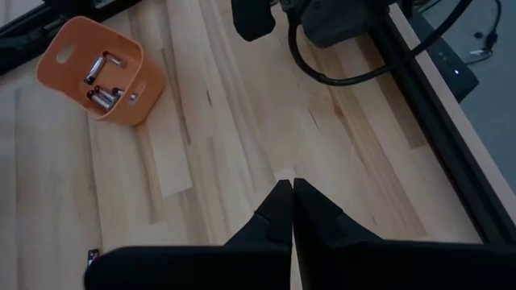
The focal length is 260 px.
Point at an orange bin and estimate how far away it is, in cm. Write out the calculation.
Pixel: (85, 39)
Endpoints: (53, 39), (153, 104)
Apparent size = sqrt((153 - 53)^2 + (104 - 39)^2) = 119 px
Physical size ≈ 16.1 cm
Distance from the camera = focal length * physical size / apparent size = 260 * 16.1 / 119 = 35.2 cm
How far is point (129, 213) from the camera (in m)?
0.32
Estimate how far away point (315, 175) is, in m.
0.28
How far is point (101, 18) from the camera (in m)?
0.41
